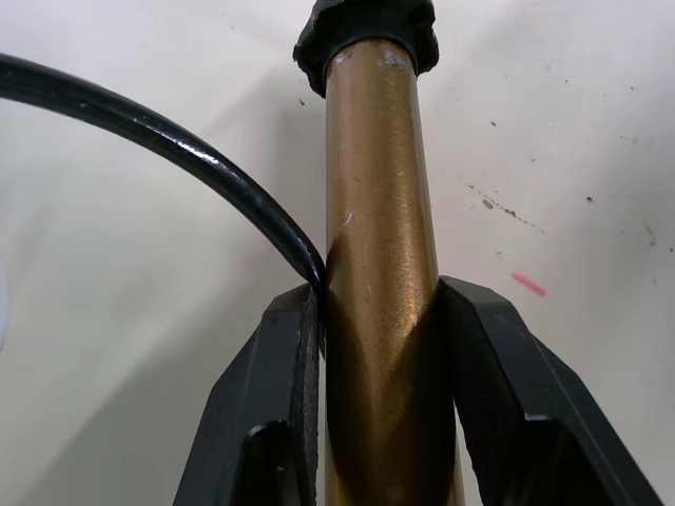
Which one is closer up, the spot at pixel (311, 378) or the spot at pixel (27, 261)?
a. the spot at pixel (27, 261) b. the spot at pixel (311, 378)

b.

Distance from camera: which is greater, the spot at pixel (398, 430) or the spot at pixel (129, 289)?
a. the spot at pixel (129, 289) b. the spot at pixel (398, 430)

a.

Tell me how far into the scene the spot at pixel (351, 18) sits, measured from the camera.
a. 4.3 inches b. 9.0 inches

a.

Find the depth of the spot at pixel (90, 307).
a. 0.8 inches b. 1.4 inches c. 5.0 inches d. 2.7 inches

c.

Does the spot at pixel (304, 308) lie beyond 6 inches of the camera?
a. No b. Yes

a.

